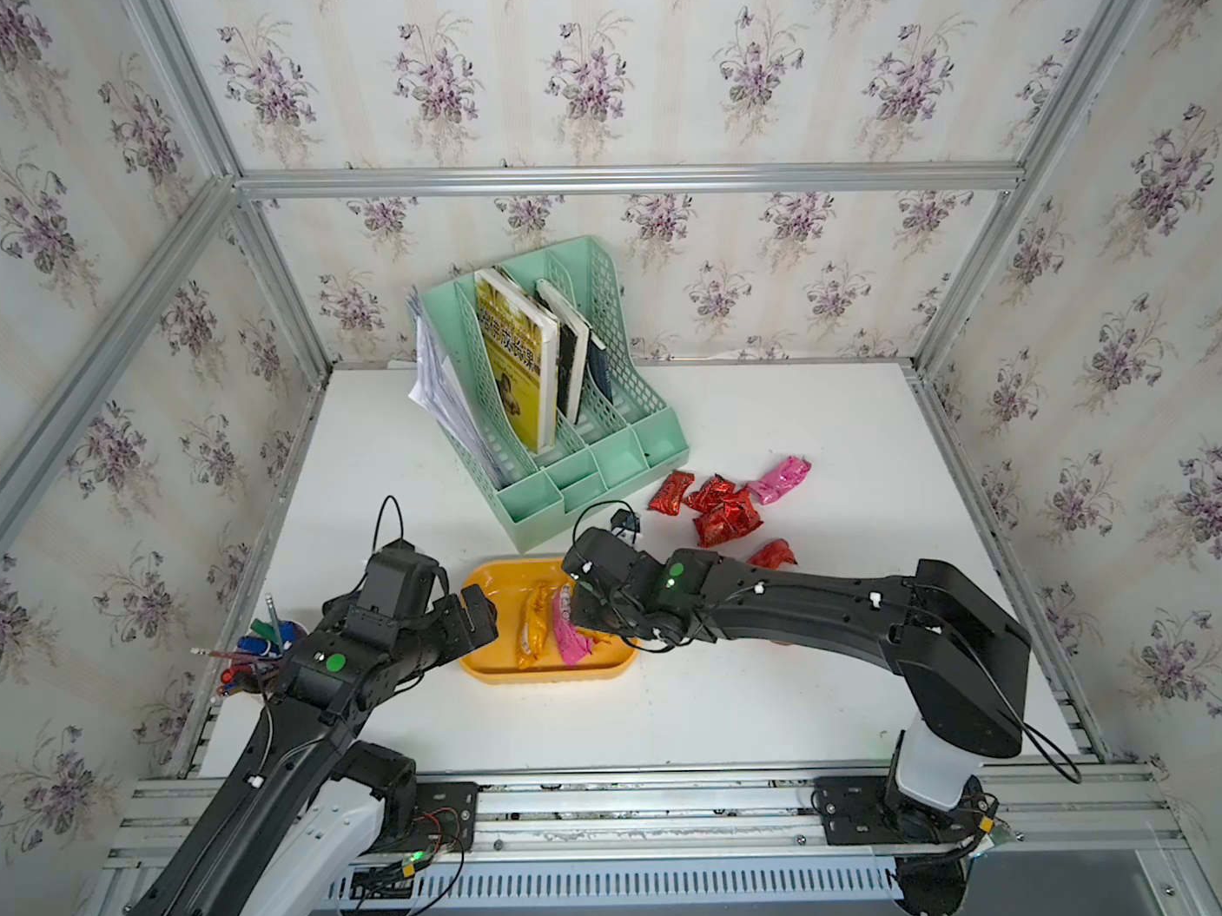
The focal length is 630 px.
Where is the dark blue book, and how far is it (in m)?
(600, 372), 1.058 m
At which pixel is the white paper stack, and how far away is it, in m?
(433, 387), 0.796 m
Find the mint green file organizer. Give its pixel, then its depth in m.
(542, 352), 0.931 m
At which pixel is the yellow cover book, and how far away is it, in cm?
(523, 338), 94.6 cm
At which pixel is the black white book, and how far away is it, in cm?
(572, 331), 98.2 cm
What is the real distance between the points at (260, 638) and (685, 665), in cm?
54.4
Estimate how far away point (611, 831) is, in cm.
74.0
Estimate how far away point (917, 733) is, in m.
0.578
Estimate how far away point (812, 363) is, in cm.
127.2
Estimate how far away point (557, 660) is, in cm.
86.3
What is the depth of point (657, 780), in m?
0.778
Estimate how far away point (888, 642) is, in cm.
46.6
